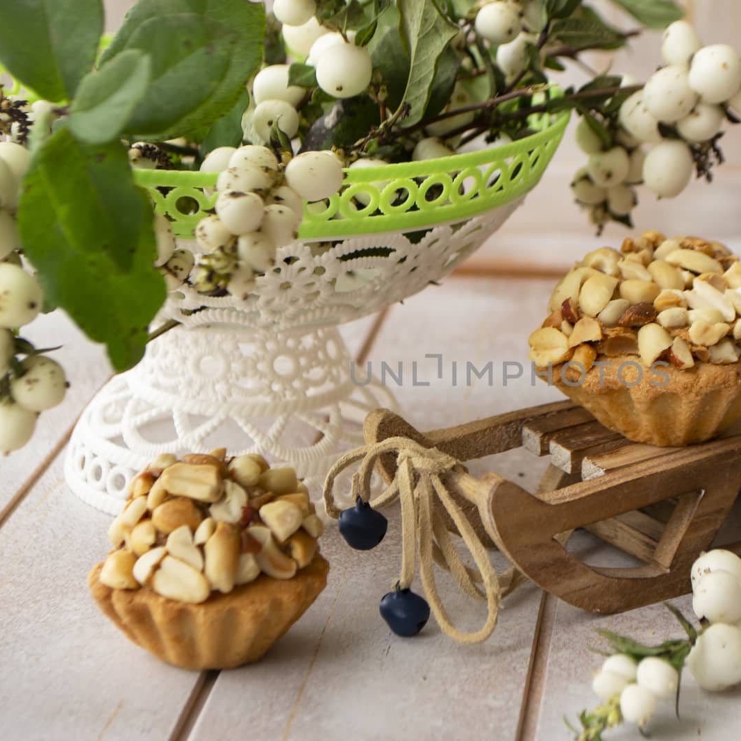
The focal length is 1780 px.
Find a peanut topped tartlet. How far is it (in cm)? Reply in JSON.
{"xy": [662, 338], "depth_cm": 48.9}
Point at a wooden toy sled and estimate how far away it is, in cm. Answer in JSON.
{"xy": [667, 483], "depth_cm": 49.4}
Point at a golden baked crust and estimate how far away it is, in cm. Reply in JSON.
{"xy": [212, 618], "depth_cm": 45.1}
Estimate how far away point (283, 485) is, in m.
0.48
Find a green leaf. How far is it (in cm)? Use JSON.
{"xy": [94, 241], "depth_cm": 41.1}
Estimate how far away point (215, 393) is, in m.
0.55
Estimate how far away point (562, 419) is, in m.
0.53
